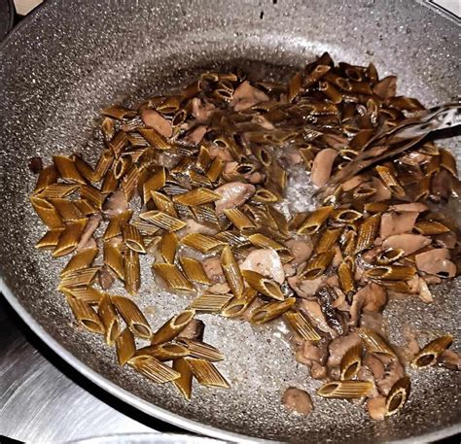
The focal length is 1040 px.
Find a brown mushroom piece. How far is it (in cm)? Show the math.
Location: (407, 242)
Edge pixels: (382, 243), (431, 241)
Span in pixels = √((431 − 382)² + (243 − 241)²) = 49 px
Real span ≈ 3.6 cm
Distance from the camera = focal length × real span ÷ span in pixels = 1040 × 3.6 ÷ 49 = 76.4 cm
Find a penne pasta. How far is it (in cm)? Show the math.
Location: (345, 389)
Edge pixels: (317, 391), (372, 387)
Span in pixels = √((372 − 317)² + (391 − 387)²) = 55 px
Real span ≈ 3.8 cm
Distance from the camera = focal length × real span ÷ span in pixels = 1040 × 3.8 ÷ 55 = 71.9 cm
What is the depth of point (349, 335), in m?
0.747
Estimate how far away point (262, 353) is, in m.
0.740
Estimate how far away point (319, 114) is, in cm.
85.3
